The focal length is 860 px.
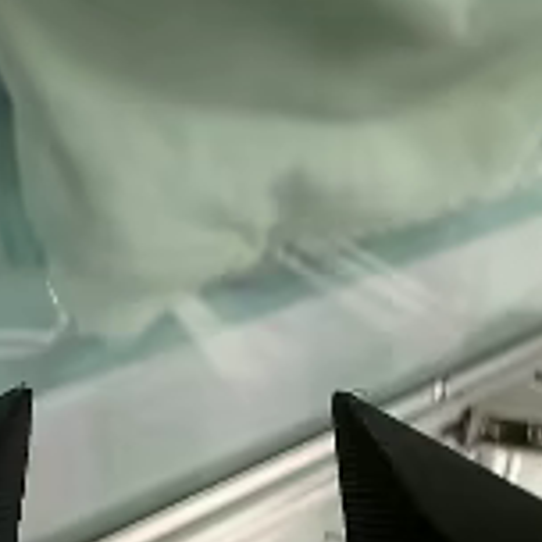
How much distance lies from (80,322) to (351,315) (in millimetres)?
105

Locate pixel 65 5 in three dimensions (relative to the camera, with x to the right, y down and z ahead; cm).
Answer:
(-4.3, -5.6, 17.9)

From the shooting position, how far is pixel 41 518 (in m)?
0.24

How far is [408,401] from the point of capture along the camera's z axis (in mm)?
338

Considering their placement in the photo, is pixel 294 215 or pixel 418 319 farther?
pixel 418 319

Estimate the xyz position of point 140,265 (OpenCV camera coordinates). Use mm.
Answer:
(-34, -1, 224)

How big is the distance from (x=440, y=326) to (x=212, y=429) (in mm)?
104

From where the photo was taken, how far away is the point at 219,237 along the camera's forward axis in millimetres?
239

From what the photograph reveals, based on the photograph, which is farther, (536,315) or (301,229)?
(536,315)

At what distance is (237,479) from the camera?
294 mm

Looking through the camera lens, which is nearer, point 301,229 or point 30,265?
point 30,265

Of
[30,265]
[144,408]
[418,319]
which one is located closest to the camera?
[30,265]

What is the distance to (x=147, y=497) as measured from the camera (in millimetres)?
271

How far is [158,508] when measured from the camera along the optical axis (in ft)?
0.91

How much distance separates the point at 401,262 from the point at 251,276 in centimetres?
6.6

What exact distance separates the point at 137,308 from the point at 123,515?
0.08 m

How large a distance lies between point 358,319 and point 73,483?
111mm

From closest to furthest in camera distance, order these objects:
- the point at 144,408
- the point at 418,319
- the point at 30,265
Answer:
the point at 30,265 → the point at 144,408 → the point at 418,319

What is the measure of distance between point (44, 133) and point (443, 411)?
223 millimetres

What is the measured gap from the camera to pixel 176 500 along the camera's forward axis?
0.28 meters

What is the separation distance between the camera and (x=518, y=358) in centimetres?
37.3

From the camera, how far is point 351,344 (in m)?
0.30

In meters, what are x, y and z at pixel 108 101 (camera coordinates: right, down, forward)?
(-0.037, -0.039, 0.195)
